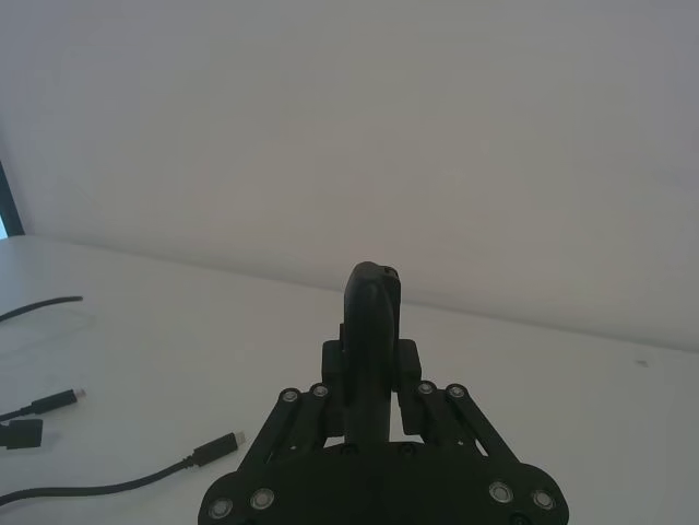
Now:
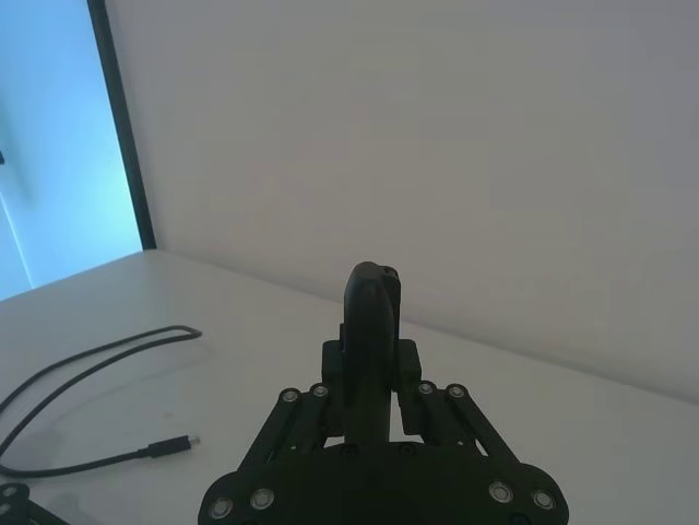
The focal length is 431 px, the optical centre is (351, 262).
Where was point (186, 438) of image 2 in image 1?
[71, 392]
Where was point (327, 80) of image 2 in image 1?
[193, 61]
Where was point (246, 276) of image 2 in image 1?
[128, 254]
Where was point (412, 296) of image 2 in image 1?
[288, 260]
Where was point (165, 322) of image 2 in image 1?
[41, 301]
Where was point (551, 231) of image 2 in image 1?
[394, 193]
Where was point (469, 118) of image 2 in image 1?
[321, 98]
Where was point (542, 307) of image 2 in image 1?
[393, 259]
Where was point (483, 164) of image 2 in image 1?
[336, 138]
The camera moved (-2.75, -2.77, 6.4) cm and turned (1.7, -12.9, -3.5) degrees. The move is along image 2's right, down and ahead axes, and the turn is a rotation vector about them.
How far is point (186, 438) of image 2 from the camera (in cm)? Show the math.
In image 1: (71, 392)
Lens distortion: small
Without the rotation = (71, 392) rotated by (-1.7, 12.9, 3.5) degrees = (185, 378)
Parallax in y = 378 - 438 = -60 px
Pixels from centre = 378 - 262 = 116 px
Depth = (focal length × move down - pixels from centre × move ahead) / parallax = (431 × (-2.77) - 116 × 6.4) / (-60) = (-1193.87 - 742.4) / (-60) = -1936.27 / (-60) = 32.3 cm
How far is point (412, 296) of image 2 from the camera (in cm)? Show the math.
In image 1: (288, 260)
Lens distortion: small
Without the rotation = (288, 260) rotated by (-1.7, 12.9, 3.5) degrees = (385, 272)
Parallax in x = 385 - 412 = -27 px
Pixels from centre = 385 - 351 = 34 px
Depth = (focal length × move right - pixels from centre × move ahead) / parallax = (431 × (-2.75) - 34 × 6.4) / (-27) = (-1185.25 - 217.6) / (-27) = -1402.85 / (-27) = 52.0 cm
